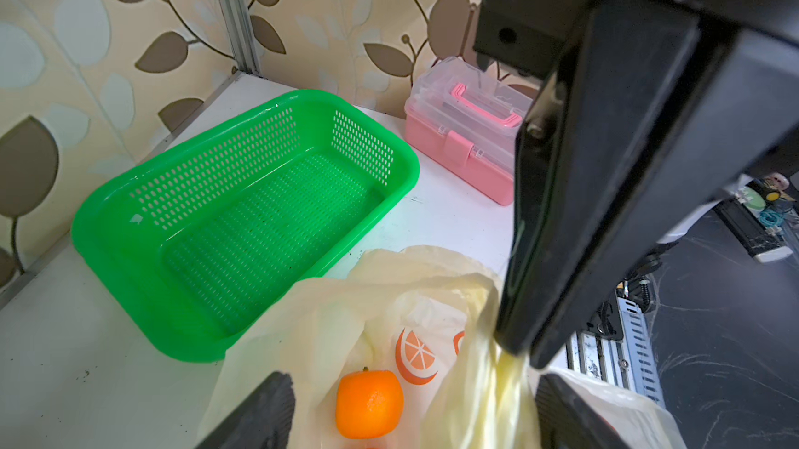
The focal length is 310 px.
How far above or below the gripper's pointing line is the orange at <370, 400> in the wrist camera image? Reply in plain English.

0.219 metres down in the tool frame.

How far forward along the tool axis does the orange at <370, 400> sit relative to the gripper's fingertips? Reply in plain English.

The orange at <370, 400> is 0.142 metres ahead.

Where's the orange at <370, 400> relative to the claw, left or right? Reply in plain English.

For the orange at <370, 400>, it's left.

